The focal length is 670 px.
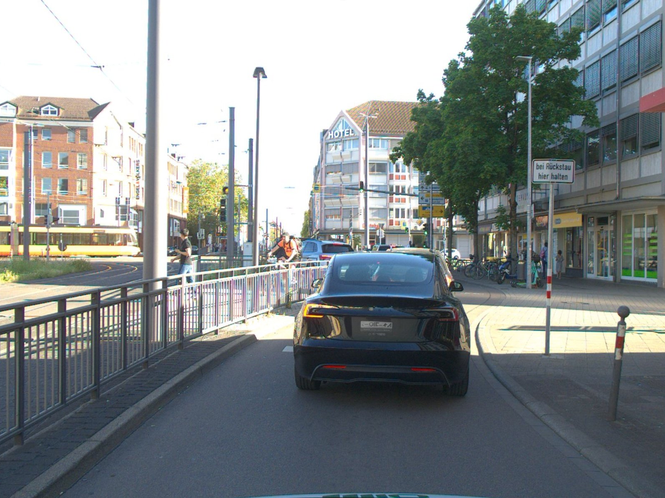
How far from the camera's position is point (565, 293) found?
22182 mm

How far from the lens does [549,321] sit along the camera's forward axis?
13.9m

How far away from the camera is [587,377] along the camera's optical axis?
7.82m

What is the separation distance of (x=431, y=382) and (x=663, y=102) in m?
5.48

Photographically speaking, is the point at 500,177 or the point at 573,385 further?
the point at 500,177

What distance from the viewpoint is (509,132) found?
29.4m

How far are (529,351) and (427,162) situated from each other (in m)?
26.2

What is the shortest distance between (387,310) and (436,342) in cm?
53

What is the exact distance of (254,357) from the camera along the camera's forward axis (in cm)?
915

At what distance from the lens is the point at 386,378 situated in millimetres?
6302

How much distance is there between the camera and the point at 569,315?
599 inches

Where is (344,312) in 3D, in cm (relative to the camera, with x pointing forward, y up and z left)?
(641, -58, -12)

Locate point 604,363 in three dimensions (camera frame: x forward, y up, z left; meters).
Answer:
(8.69, -1.42, -3.54)

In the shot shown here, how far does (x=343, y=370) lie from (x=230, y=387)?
5.03 feet

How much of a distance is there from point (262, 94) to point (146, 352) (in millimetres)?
6834

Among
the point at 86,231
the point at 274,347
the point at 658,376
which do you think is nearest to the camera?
the point at 658,376

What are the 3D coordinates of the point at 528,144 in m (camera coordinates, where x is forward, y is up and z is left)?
(26.95, 4.02, -7.91)

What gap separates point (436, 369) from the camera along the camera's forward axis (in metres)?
6.35

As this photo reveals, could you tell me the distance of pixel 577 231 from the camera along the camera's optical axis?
36.4 meters

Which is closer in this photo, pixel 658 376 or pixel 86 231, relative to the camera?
pixel 658 376

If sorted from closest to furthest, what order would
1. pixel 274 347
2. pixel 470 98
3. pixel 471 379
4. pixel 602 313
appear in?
pixel 471 379 < pixel 274 347 < pixel 602 313 < pixel 470 98

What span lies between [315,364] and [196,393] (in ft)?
4.42

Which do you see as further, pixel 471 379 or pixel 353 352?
pixel 471 379
